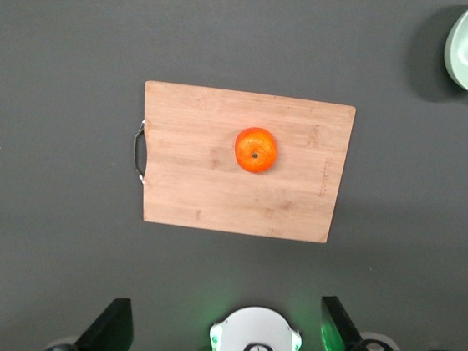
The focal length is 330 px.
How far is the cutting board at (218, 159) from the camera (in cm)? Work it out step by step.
Real size ≈ 32.4 cm
Endpoints: (147, 150), (341, 175)
Size in pixels = √((341 - 147)² + (175 - 150)²) = 196 px
Distance from the camera = focal length · real size / size in pixels = 330 · 32.4 / 196 = 54.6 cm
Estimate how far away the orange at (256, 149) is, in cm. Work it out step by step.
Real size ≈ 6.6 cm
Endpoints: (256, 127), (256, 171)
Size in pixels = 171 - 127 = 44 px
Distance from the camera = focal length · real size / size in pixels = 330 · 6.6 / 44 = 49.5 cm
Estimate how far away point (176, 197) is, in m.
0.560
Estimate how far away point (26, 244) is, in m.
0.606
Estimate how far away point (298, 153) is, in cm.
52.7
